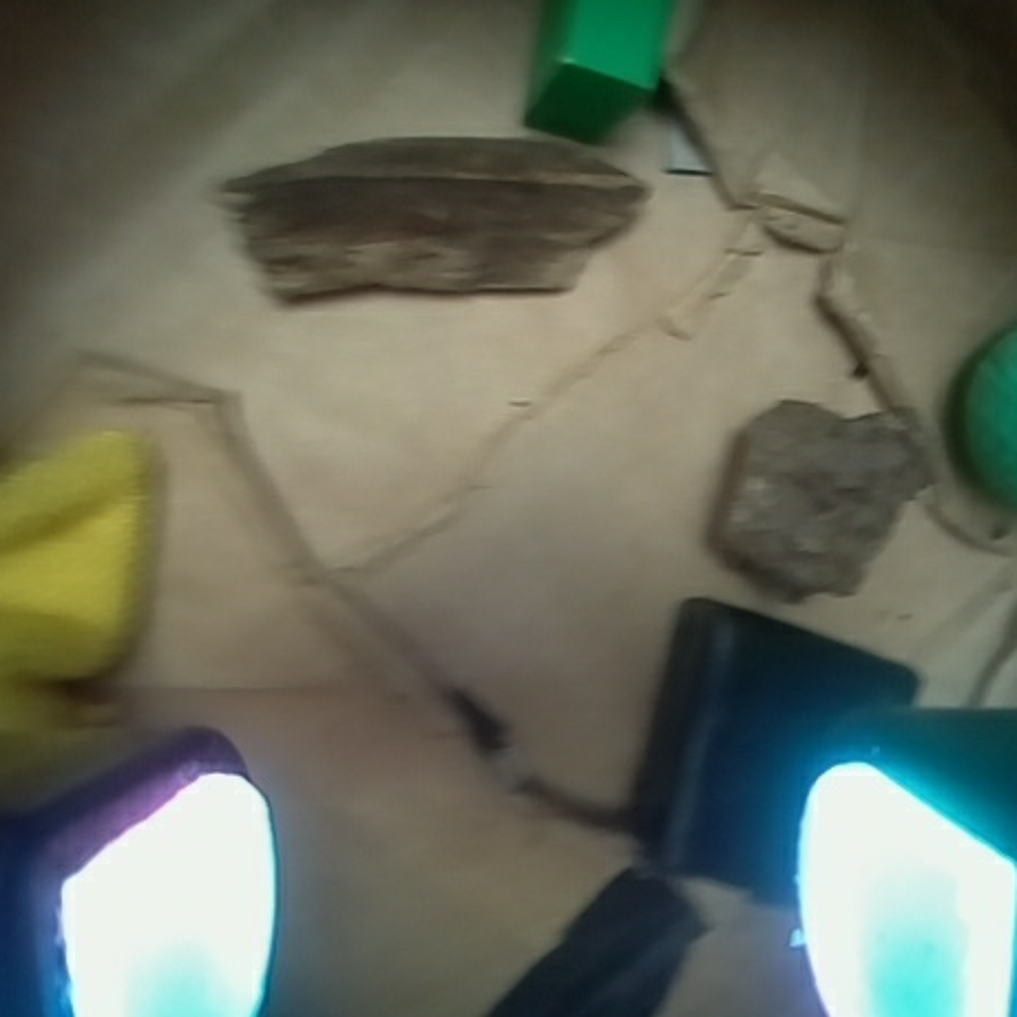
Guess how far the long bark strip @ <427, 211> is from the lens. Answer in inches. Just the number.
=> 4.5
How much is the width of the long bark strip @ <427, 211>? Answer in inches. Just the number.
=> 1.0
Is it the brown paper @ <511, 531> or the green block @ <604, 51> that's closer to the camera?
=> green block
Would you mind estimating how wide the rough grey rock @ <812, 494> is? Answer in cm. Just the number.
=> 3.1
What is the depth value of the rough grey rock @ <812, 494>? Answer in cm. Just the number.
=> 12.1
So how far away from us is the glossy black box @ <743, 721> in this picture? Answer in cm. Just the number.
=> 12.5
